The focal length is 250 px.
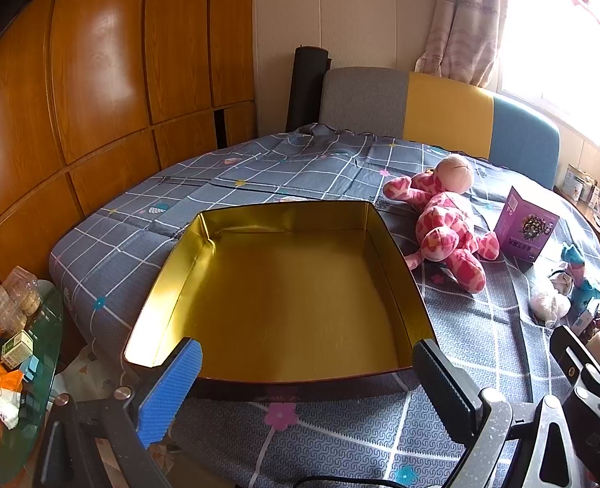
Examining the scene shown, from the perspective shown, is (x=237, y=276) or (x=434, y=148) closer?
(x=237, y=276)

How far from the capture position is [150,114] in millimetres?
758

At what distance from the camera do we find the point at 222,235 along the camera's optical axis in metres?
0.407

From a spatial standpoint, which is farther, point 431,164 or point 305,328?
point 431,164

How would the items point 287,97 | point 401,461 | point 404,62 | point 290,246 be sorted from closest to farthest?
point 401,461 → point 290,246 → point 404,62 → point 287,97

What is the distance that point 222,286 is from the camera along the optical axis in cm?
31.5

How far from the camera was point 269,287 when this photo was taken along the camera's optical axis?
310 millimetres

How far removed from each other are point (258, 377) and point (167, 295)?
0.151 metres

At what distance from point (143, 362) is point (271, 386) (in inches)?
5.48

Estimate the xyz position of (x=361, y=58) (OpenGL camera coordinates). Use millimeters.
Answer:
(302, 959, -1001)

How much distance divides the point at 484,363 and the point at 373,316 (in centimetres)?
14.5

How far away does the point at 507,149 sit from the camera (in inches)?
28.21

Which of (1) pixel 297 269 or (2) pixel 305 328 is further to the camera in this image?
(1) pixel 297 269

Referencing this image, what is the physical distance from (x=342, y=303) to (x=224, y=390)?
0.551ft

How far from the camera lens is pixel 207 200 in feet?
1.744

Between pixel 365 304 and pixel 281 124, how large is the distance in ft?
4.525

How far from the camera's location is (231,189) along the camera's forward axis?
0.571 meters

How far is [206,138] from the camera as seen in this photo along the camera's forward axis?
1.092 m

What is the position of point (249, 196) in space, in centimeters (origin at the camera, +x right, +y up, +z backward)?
(-11.0, 10.4, -53.2)

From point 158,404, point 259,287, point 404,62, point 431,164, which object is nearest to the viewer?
point 158,404

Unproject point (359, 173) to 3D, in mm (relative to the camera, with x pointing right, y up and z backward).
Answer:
(151, 182, -619)

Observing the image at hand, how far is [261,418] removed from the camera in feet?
0.580

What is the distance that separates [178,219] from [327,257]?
31.9cm
